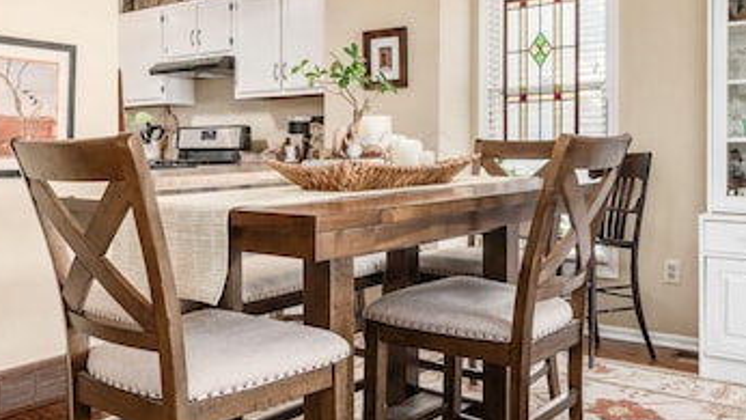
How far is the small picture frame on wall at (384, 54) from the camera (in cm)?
450.0
